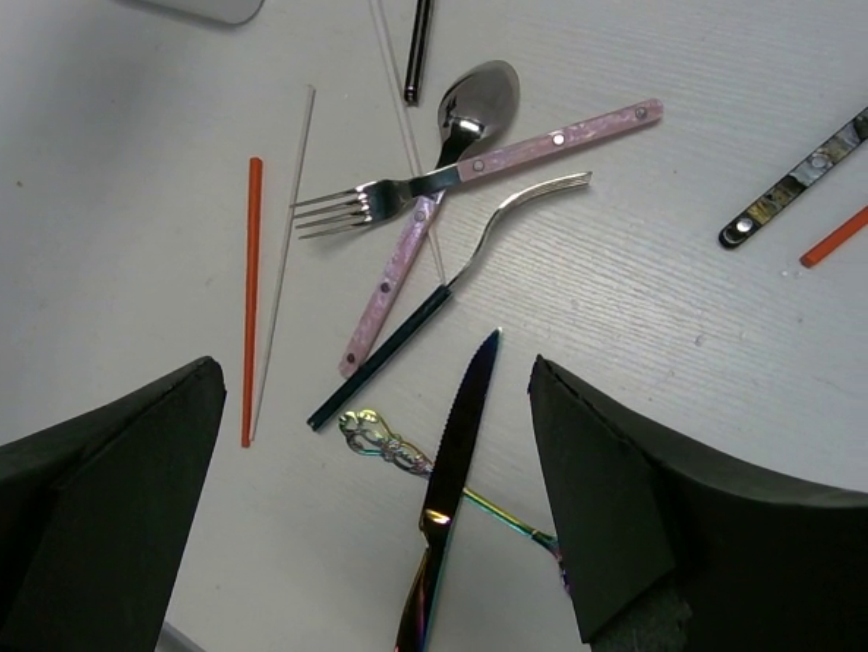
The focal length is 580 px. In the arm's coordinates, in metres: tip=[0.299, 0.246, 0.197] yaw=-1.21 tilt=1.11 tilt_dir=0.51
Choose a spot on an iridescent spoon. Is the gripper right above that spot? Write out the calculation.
Iridescent spoon: pixel (368, 435)
Where the gripper would land: (483, 402)
Error right in the image ≈ -0.069 m
Error up in the image ≈ -0.019 m
Image right, in the arm's axes = (cos(yaw), sin(yaw)) = (cos(-1.21), sin(-1.21)) = (0.353, -0.936)
Image up, in the arm's axes = (-sin(yaw), cos(yaw)) = (0.936, 0.353)
Move = error right × image right + error up × image up = -0.069 × (0.353, -0.936) + (-0.019) × (0.936, 0.353) = (-0.042, 0.058) m
New position = tip + move = (0.299, 0.246) + (-0.042, 0.058) = (0.257, 0.304) m
Length of the move = √((-0.042)² + 0.058²) = 0.072 m
Lined up (within 0.02 m)? 0.072 ≥ 0.02, so no
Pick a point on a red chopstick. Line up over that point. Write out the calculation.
Red chopstick: pixel (255, 201)
Where the gripper would land: (483, 402)
Error right in the image ≈ -0.146 m
Error up in the image ≈ 0.132 m
Image right, in the arm's axes = (cos(yaw), sin(yaw)) = (cos(-1.21), sin(-1.21)) = (0.353, -0.936)
Image up, in the arm's axes = (-sin(yaw), cos(yaw)) = (0.936, 0.353)
Move = error right × image right + error up × image up = -0.146 × (0.353, -0.936) + 0.132 × (0.936, 0.353) = (0.072, 0.183) m
New position = tip + move = (0.299, 0.246) + (0.072, 0.183) = (0.371, 0.429) m
Length of the move = √(0.072² + 0.183²) = 0.197 m
Lined up to begin with (within 0.02 m)? 0.197 ≥ 0.02, so no
